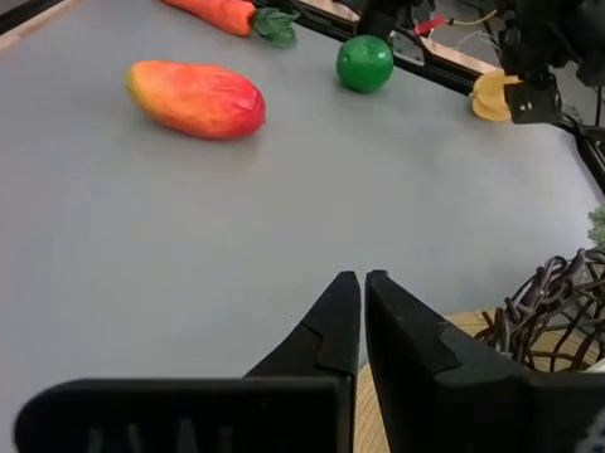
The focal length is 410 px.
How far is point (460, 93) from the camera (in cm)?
61.9
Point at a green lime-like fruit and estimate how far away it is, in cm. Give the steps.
Location: (364, 63)
Opposite edges: (364, 35), (364, 92)
Size in pixels = 92 - 35 = 57 px
Actual size ≈ 6.5 cm
Depth = focal length × actual size / size in pixels = 410 × 6.5 / 57 = 46.8 cm
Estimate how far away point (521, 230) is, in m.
0.44
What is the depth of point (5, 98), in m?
0.33
